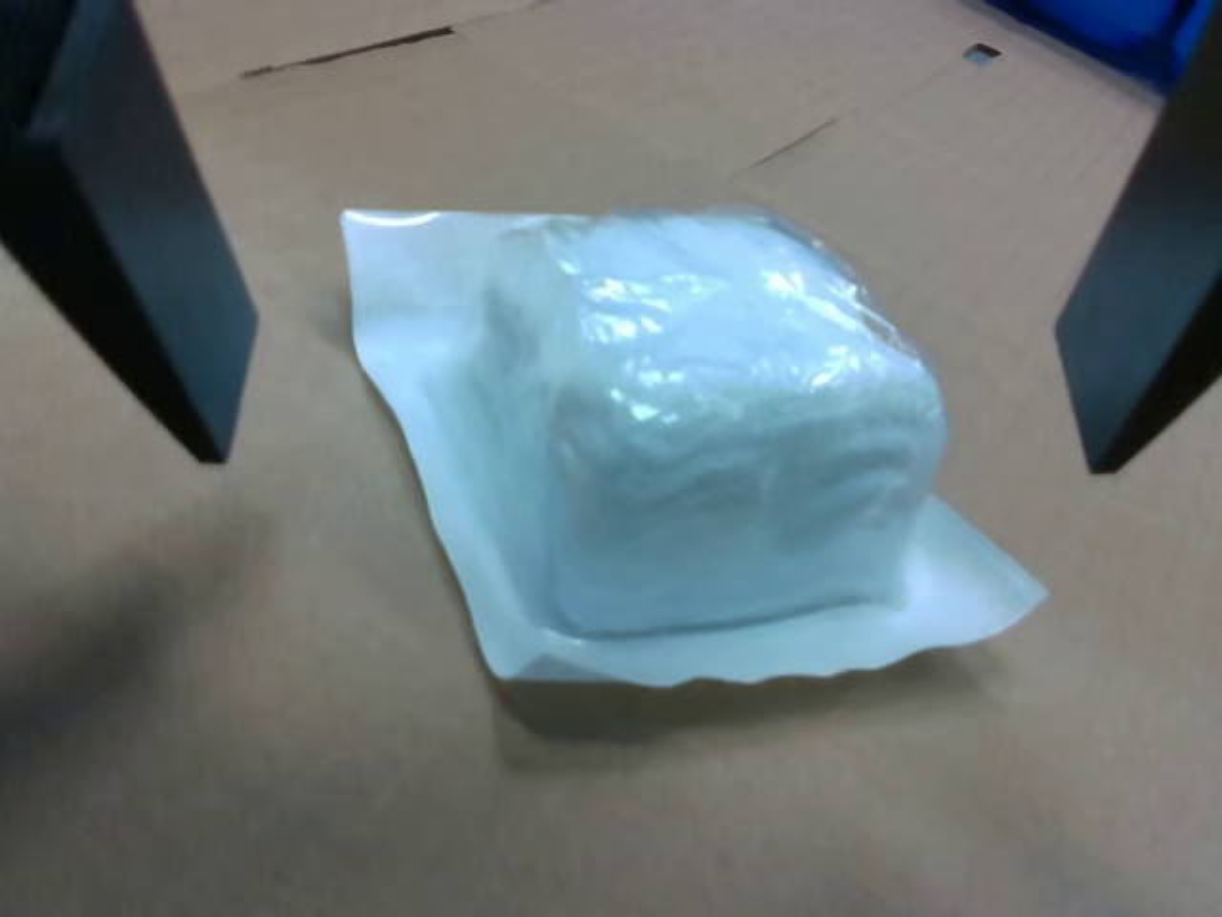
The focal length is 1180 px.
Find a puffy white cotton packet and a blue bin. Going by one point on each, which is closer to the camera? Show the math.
Puffy white cotton packet: at (673, 428), depth ≈ 12.2 cm
Blue bin: at (1121, 37), depth ≈ 42.6 cm
Comparison: 12.2 < 42.6
Answer: puffy white cotton packet
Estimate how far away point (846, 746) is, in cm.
13.7
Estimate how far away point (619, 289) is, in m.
0.135
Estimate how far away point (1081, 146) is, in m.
0.344
